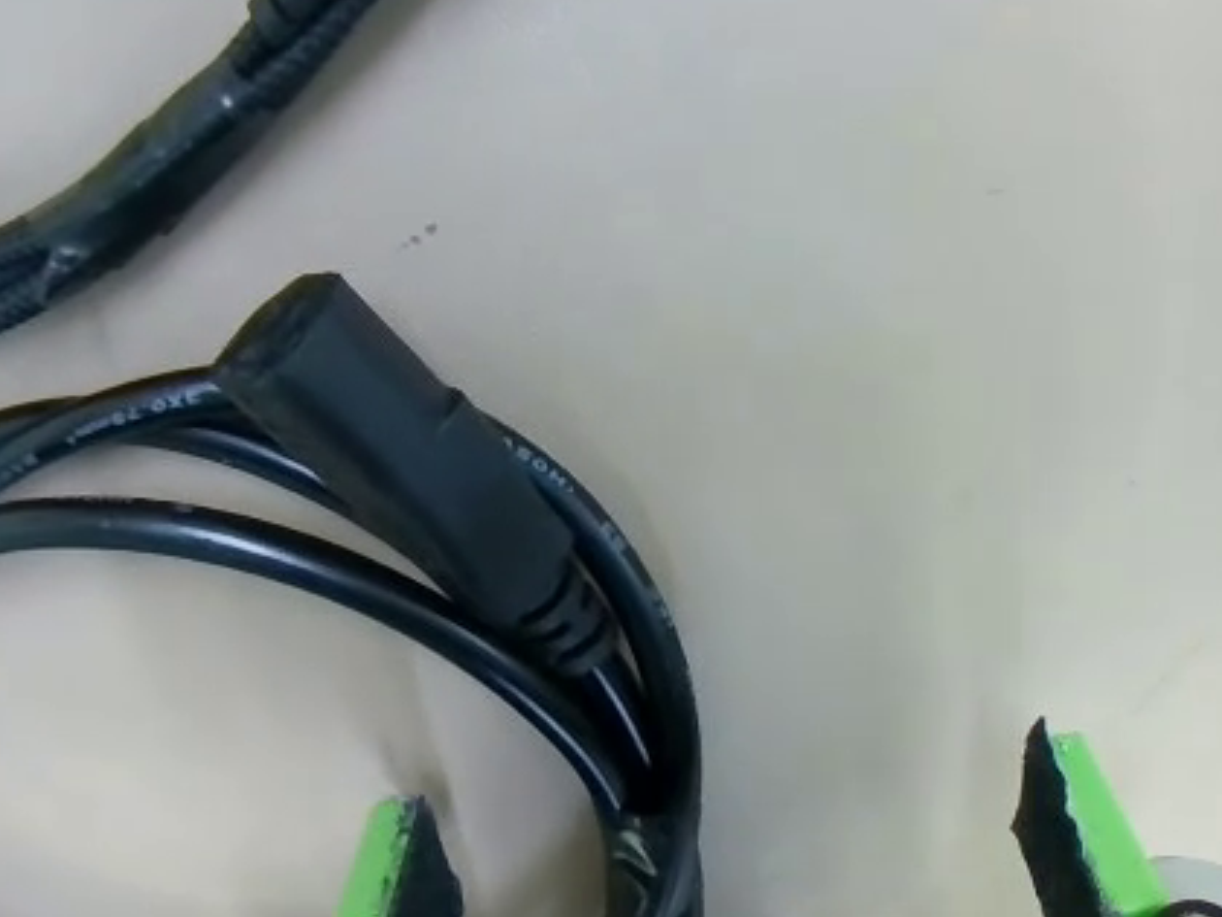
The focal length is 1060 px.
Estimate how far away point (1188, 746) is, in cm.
17.6
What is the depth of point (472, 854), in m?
0.16
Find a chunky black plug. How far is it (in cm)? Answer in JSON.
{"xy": [321, 371], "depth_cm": 9.9}
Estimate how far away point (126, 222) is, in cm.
11.0
